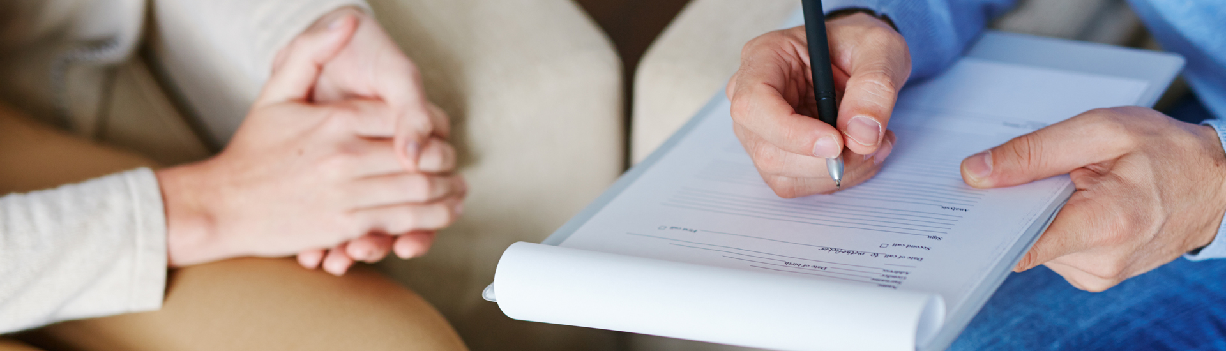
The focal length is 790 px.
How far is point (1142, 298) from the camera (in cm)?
45.0
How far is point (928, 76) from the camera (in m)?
0.47
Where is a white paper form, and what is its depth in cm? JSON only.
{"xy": [864, 215], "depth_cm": 34.4}
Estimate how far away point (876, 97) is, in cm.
33.6
